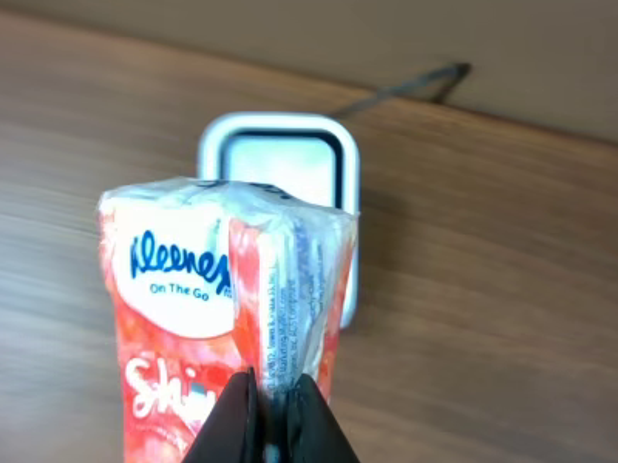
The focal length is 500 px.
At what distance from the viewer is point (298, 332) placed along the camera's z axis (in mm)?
94

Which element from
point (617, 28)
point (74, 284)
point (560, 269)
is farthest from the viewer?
point (560, 269)

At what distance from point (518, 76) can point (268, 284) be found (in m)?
0.313

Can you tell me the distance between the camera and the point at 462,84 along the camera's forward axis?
0.362 metres

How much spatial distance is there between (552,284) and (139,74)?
1.129 ft

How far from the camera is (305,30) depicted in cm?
34.3

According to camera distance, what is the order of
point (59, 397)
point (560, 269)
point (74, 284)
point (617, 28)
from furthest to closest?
point (560, 269) > point (74, 284) > point (59, 397) > point (617, 28)

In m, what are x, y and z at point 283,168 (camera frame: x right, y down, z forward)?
(-0.015, -0.035, 0.279)

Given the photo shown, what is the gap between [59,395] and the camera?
311 millimetres

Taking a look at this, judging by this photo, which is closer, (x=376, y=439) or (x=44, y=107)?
(x=376, y=439)

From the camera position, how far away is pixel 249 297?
92 millimetres

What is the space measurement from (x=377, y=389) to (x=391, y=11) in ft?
0.783

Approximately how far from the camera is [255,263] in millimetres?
90

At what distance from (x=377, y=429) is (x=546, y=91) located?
0.252m

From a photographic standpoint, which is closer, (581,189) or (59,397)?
(59,397)

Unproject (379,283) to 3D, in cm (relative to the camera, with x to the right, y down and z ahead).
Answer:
(4.7, 3.5, 34.9)

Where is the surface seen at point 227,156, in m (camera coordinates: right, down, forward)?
(-0.046, -0.042, 0.278)

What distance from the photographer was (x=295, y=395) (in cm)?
8.2

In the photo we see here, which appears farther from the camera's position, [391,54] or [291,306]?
[391,54]

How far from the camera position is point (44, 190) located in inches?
13.85

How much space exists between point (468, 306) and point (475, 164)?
10.8 centimetres

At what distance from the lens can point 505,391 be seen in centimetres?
33.4

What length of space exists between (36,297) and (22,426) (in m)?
0.082
